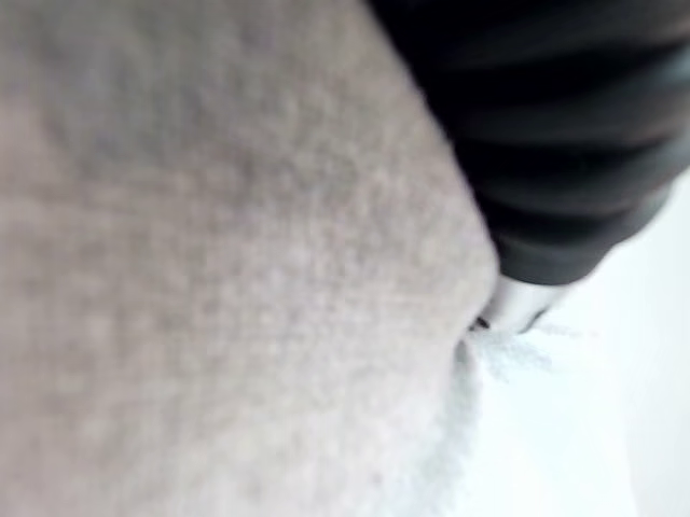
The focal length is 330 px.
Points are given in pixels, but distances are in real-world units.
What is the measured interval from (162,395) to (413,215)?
0.248ft

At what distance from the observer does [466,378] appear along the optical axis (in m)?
0.082

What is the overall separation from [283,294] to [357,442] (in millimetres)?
36

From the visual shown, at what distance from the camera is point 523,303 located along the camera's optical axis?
85mm

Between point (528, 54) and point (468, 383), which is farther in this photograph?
point (468, 383)

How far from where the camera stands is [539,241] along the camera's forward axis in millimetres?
68

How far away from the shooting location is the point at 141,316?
0.254 feet

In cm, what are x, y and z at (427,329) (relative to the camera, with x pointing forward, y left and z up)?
(8.6, -1.9, -1.6)

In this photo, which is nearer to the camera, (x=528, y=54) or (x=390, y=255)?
(x=528, y=54)

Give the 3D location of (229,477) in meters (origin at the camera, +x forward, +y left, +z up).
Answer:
(0.073, 0.028, -0.047)

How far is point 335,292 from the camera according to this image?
7.4 centimetres

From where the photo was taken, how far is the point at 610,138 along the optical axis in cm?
4.8

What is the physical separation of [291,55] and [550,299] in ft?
0.261

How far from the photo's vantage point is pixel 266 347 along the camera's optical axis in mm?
65

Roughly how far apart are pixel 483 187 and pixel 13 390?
0.331ft

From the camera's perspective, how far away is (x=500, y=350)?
9.9 cm

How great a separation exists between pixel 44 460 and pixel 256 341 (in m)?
0.049

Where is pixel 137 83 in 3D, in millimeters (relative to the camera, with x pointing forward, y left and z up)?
(52, 35, 30)

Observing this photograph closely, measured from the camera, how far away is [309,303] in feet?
0.230

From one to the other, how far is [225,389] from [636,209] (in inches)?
3.49

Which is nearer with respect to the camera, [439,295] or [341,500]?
[341,500]
